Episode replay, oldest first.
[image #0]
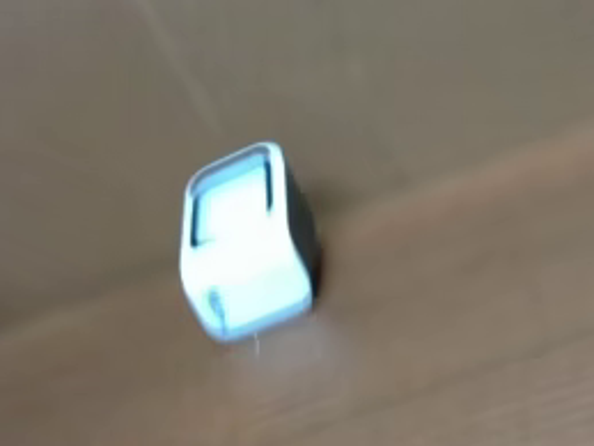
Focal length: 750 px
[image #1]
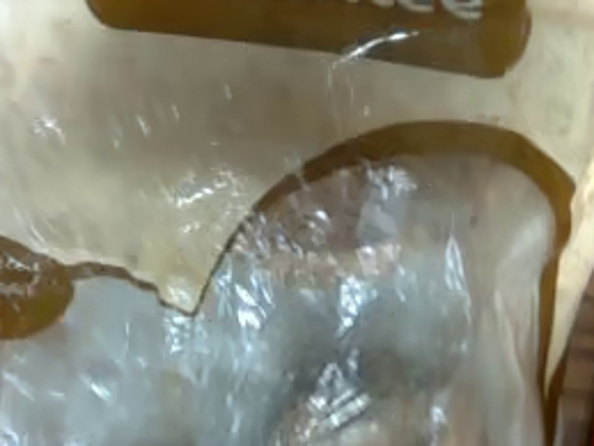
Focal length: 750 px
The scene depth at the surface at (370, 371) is 135 mm.
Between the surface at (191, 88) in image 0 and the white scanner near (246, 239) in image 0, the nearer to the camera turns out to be the white scanner near (246, 239) in image 0.
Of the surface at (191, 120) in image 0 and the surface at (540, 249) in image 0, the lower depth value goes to the surface at (540, 249) in image 0.
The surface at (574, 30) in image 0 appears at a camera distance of 541 mm.
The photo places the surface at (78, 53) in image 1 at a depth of 127 mm.
